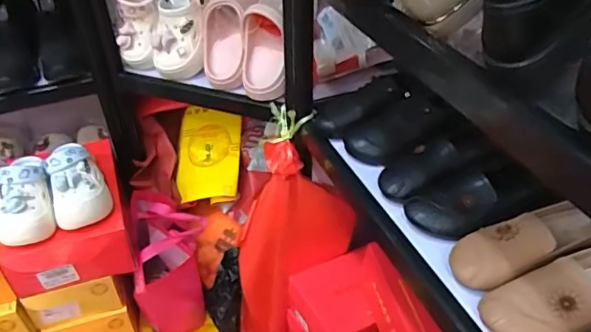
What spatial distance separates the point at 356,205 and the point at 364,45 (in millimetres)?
308

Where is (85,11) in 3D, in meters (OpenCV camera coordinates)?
(-0.449, -0.328, 1.082)

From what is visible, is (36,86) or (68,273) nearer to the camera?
(68,273)

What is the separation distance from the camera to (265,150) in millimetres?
992

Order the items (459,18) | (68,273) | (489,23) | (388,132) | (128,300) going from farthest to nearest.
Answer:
(128,300) → (68,273) → (388,132) → (459,18) → (489,23)

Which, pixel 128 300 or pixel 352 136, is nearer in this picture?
pixel 352 136

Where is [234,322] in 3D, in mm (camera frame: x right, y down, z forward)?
(-138, 353, 1102)

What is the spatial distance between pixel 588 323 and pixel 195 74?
0.826 m

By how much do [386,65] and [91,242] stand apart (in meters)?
0.654

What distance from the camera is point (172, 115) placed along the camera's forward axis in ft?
4.406

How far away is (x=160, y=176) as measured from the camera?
1.176 meters

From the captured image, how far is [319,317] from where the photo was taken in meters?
1.034

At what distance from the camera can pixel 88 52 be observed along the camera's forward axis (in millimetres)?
1118

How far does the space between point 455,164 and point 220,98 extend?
1.628 feet

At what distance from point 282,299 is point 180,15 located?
64.3cm

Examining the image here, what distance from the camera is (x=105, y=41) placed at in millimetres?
1081

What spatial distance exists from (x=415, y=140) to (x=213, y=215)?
549 mm

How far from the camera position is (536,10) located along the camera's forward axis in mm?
417

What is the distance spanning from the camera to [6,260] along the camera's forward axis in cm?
87.9

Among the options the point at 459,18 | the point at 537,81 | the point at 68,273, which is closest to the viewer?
the point at 537,81

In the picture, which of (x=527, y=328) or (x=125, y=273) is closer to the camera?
(x=527, y=328)

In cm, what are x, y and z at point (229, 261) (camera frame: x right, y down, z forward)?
(-15.0, 21.8, 112.4)

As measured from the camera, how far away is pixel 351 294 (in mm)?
1051
